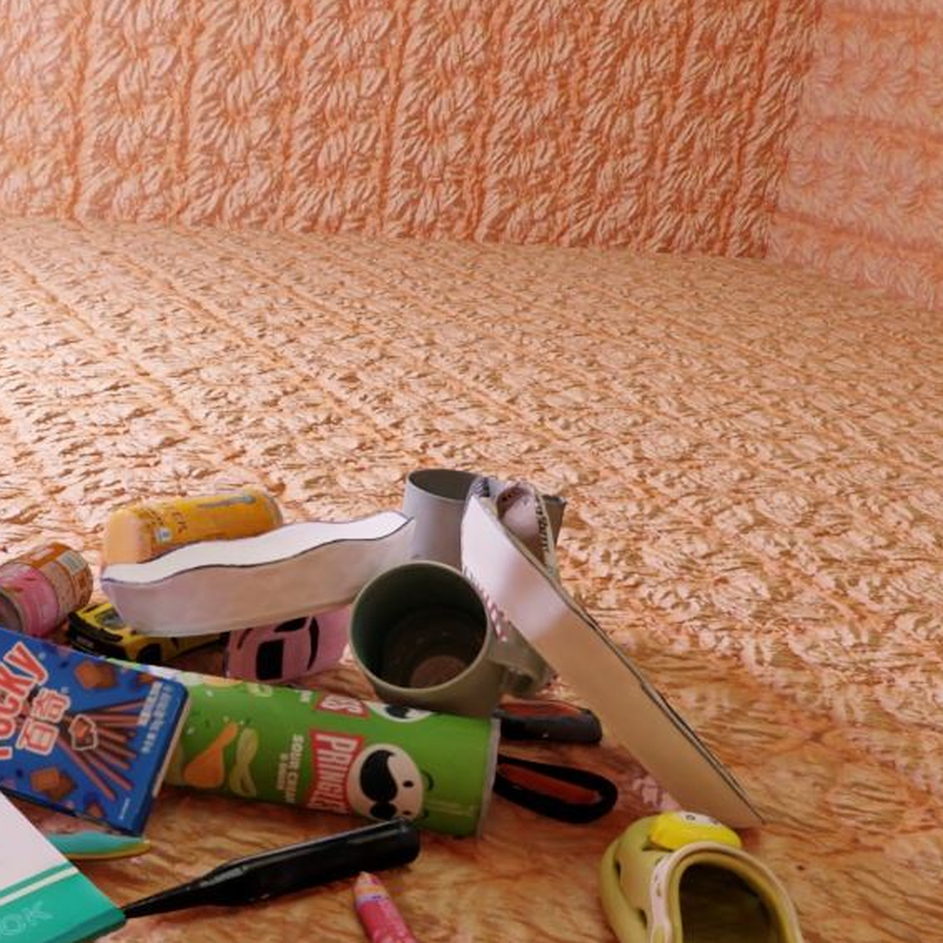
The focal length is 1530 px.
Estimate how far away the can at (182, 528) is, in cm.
121.4
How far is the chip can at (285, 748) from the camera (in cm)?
87.8
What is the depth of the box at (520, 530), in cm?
108.5
